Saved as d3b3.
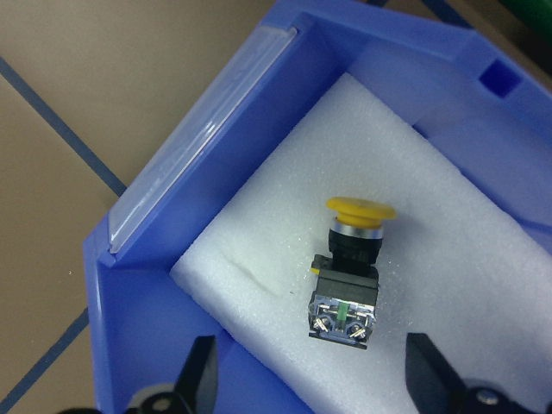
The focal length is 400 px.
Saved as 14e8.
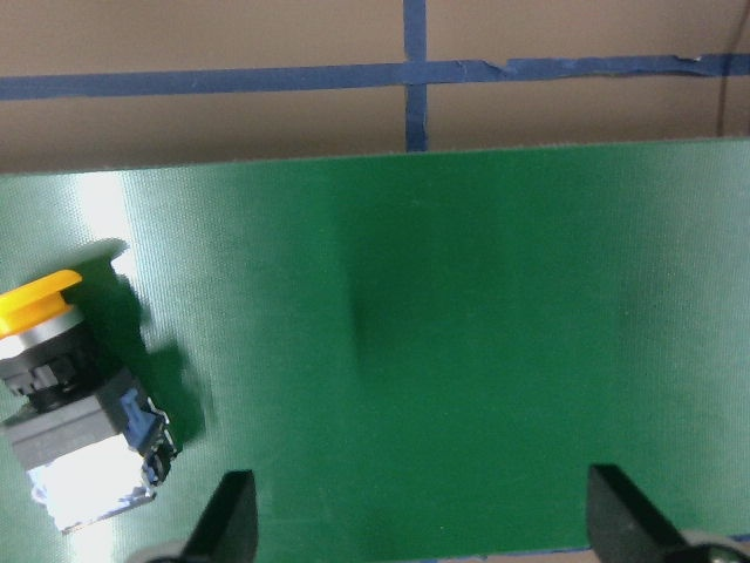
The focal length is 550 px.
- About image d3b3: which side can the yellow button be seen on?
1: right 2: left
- 1
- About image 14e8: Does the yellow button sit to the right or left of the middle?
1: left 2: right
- 1
